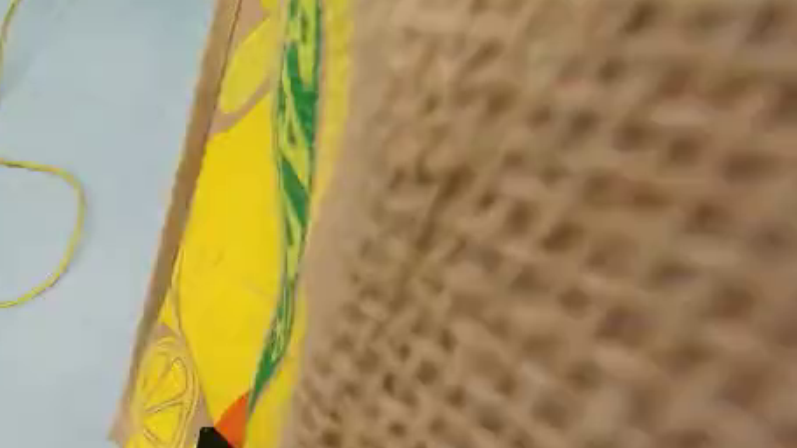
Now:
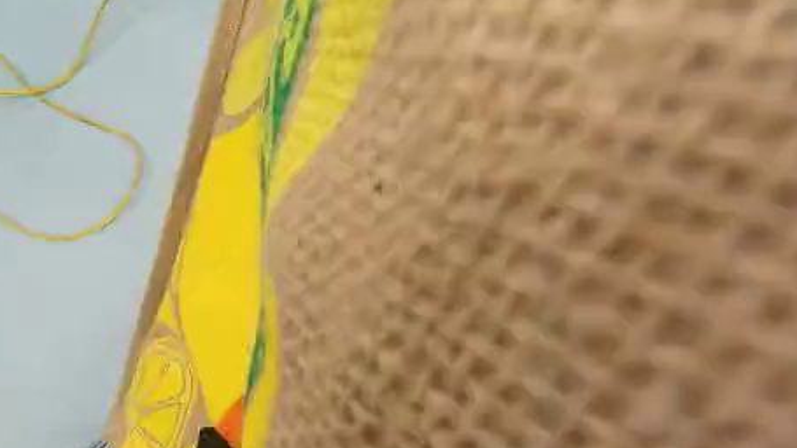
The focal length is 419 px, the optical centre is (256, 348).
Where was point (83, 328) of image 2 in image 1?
[56, 399]
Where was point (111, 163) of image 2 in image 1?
[49, 206]
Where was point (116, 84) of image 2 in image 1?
[37, 115]
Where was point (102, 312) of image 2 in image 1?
[73, 377]
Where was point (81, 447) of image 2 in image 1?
out of view
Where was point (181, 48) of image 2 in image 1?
[101, 56]
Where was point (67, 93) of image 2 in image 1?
out of view
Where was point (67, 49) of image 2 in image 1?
out of view
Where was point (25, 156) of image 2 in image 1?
out of view
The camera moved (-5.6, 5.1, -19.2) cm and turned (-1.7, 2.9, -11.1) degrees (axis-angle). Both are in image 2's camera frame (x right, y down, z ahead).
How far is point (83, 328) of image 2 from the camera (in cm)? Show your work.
In image 1: (56, 399)
Lens distortion: small
With the camera's turn undone = (56, 399) rotated by (1.7, -2.9, 11.1) degrees = (25, 345)
Disparity in x = 25 − 83 = -58 px
Pixels from centre = 25 − 256 = -231 px
Depth = (focal length × move right − pixels from centre × move ahead) ÷ disparity = (419 × (-5.6) − (-231) × (-19.2)) ÷ (-58) = (-2346.4 − 4435.2) ÷ (-58) = -6781.6 ÷ (-58) = 116.9 cm
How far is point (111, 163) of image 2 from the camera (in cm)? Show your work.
In image 1: (49, 206)
Lens distortion: small
With the camera's turn undone = (49, 206) rotated by (1.7, -2.9, 11.1) degrees = (53, 147)
Disparity in x = 53 − 111 = -58 px
Pixels from centre = 53 − 256 = -203 px
Depth = (focal length × move right − pixels from centre × move ahead) ÷ disparity = (419 × (-5.6) − (-203) × (-19.2)) ÷ (-58) = (-2346.4 − 3897.6) ÷ (-58) = -6244 ÷ (-58) = 107.7 cm
